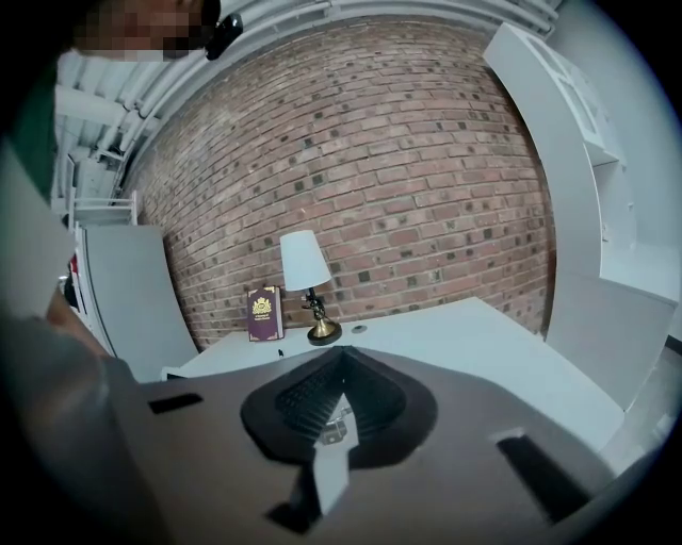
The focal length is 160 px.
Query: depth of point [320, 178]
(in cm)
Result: Roughly 57.0 cm.
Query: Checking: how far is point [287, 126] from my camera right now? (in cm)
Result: About 53.9 cm from the camera.
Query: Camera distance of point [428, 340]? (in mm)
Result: I'd say 401 mm.
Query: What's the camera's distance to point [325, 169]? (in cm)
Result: 56.0 cm, roughly.
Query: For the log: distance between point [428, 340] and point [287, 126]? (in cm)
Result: 97.3 cm or so.
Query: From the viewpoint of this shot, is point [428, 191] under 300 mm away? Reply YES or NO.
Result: NO
